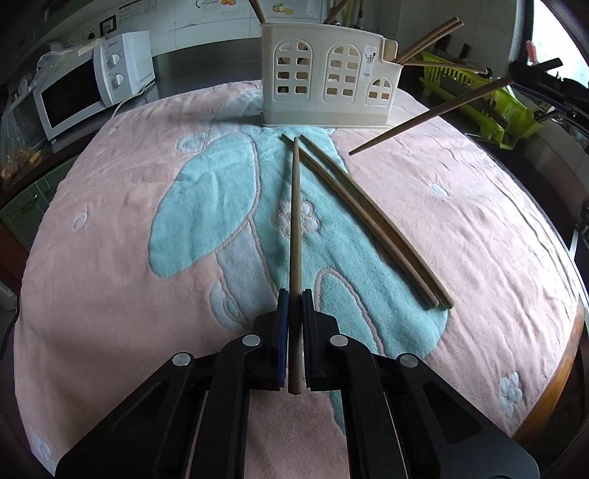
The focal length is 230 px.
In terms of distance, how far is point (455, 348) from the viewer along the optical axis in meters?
0.115

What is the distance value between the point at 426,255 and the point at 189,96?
0.508 meters

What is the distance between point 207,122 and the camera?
28.2 cm

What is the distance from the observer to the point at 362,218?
17.6 cm

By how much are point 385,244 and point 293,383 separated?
0.383 feet

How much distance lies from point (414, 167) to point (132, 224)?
0.301 metres

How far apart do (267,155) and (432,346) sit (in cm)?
22.6

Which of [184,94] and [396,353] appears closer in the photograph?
[396,353]

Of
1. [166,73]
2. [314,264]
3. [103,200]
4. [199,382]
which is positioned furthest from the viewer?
[166,73]

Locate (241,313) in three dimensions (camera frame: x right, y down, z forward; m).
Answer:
(-0.033, 0.045, 0.129)

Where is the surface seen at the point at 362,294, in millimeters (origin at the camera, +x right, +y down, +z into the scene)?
(43, 36, 141)

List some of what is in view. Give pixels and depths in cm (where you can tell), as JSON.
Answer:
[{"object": "white microwave", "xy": [85, 91]}, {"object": "green dish rack", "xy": [478, 99]}, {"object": "cream utensil holder", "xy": [326, 79], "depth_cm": 22.6}]

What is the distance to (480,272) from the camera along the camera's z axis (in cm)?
15.3

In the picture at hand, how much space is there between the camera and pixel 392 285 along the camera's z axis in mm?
145

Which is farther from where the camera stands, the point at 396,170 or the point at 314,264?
the point at 396,170

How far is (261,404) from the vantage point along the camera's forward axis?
0.317ft

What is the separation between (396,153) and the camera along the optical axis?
0.825 ft

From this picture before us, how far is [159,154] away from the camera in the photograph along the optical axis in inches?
8.98
